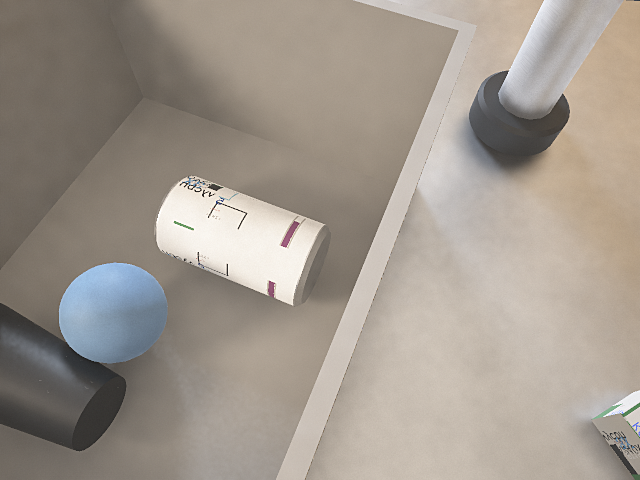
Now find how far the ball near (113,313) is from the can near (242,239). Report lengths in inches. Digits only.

3.7

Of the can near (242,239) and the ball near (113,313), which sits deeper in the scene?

can

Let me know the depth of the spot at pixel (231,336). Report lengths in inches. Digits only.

13.9

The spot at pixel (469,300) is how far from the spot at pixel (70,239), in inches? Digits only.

13.4

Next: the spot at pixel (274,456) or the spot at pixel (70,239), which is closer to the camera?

spot at pixel (274,456)

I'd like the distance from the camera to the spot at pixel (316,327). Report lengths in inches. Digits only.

14.1

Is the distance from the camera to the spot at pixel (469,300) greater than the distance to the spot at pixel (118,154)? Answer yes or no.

No.

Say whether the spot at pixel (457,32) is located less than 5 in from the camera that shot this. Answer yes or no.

No.

